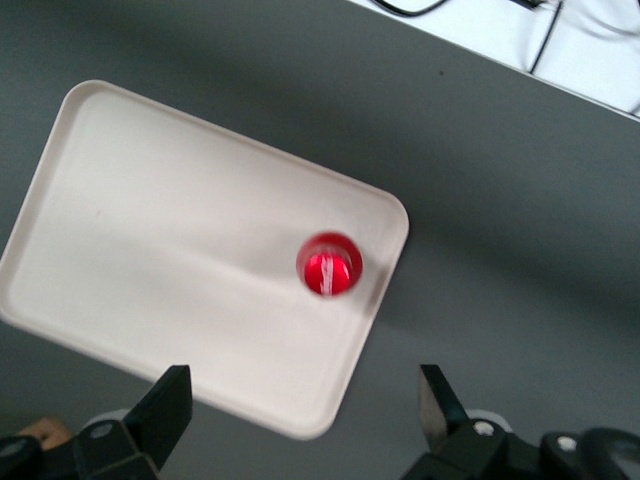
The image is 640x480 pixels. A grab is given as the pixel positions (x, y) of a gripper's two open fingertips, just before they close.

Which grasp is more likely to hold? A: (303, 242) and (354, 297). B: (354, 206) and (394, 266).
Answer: A

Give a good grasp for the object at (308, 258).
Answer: [[286, 275], [367, 255]]

